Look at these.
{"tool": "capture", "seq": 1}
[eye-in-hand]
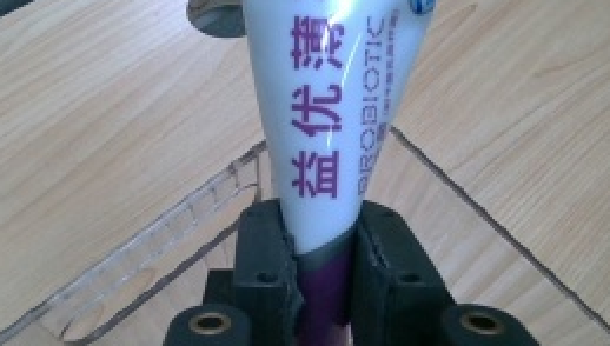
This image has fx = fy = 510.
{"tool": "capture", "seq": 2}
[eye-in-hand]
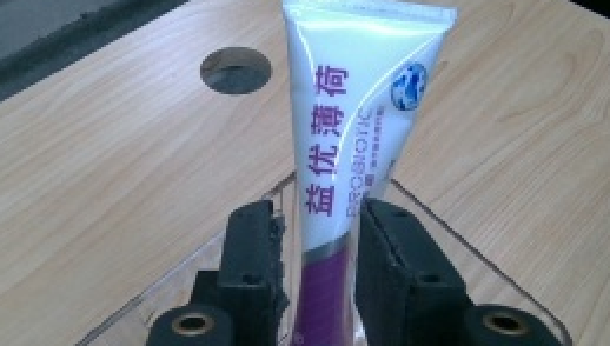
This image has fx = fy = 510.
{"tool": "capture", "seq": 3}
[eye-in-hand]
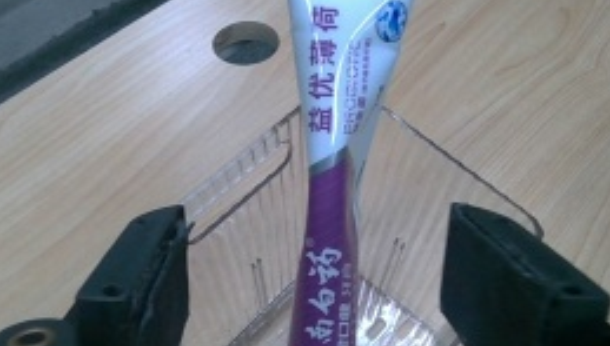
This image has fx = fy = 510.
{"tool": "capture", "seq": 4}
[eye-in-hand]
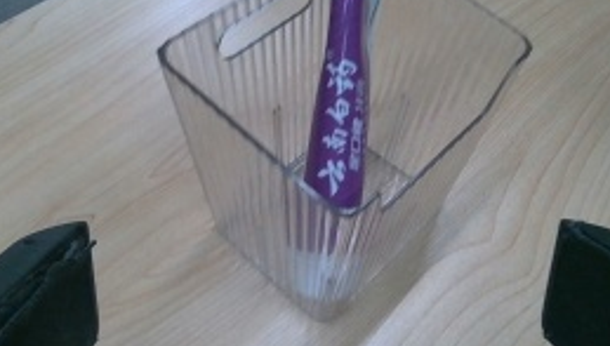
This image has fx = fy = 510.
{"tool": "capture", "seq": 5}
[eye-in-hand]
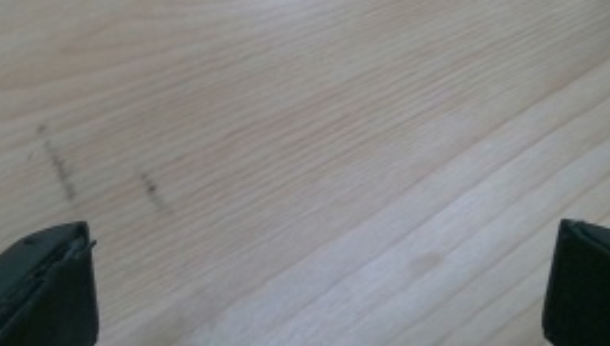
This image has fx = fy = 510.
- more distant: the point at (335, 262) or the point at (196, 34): the point at (196, 34)
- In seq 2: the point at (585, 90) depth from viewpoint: 0.366 m
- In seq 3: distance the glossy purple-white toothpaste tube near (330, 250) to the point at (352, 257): 0.011 m
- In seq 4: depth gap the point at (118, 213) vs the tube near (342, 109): 0.066 m
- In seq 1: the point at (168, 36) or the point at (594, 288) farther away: the point at (168, 36)
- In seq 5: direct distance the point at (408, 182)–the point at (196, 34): 0.088 m
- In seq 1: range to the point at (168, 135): 0.252 m
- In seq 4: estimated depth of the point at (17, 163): 0.287 m
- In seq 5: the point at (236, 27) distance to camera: 0.180 m
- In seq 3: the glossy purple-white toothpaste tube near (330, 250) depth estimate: 0.168 m
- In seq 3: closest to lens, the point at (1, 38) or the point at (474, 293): the point at (474, 293)
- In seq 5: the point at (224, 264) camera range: 0.136 m
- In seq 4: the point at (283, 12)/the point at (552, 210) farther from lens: the point at (552, 210)
